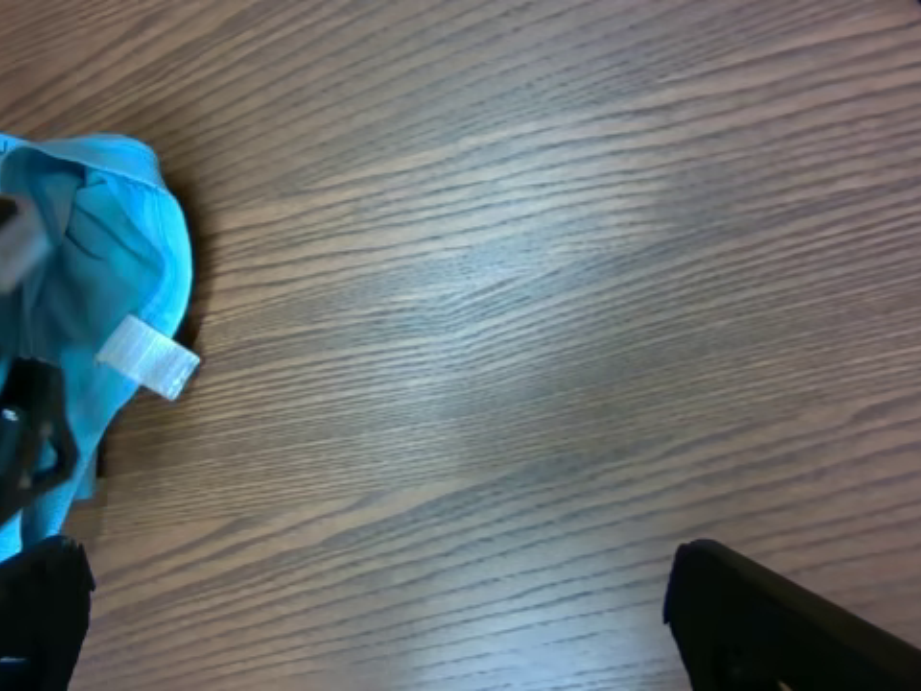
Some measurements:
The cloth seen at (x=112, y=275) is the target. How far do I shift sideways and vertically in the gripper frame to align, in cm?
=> left by 15.1 cm, down by 3.9 cm
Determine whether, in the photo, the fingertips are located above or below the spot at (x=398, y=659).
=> above
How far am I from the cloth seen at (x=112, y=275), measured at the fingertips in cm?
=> 30.2 cm
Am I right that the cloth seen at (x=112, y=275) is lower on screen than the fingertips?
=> no
